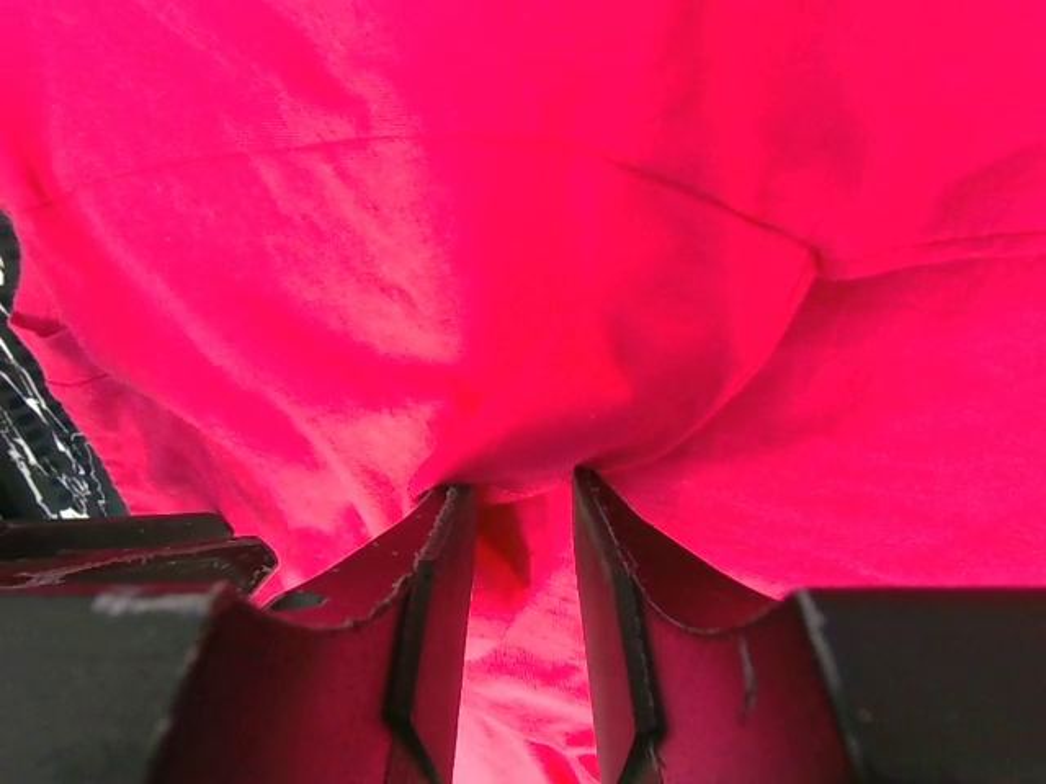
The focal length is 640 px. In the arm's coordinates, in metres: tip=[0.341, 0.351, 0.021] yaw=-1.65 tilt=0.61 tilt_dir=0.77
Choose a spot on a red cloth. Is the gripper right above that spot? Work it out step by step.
Red cloth: at (489, 196)
Spot straight below the gripper: (522, 481)
Gap right in the image: about -0.007 m
Gap up in the image: about 0.064 m
Image right, in the arm's axes = (cos(yaw), sin(yaw)) = (cos(-1.65), sin(-1.65)) = (-0.079, -0.997)
Image up, in the arm's axes = (-sin(yaw), cos(yaw)) = (0.997, -0.079)
Move = gap right * image right + gap up * image up = -0.007 * (-0.079, -0.997) + 0.064 * (0.997, -0.079) = (0.064, 0.002) m
Goal = tip + move = (0.341, 0.351) + (0.064, 0.002) = (0.405, 0.353) m
Distance to move = sqrt(0.064^2 + 0.002^2) = 0.064 m
Lined up (within 0.02 m)? 0.064 >= 0.02, so no
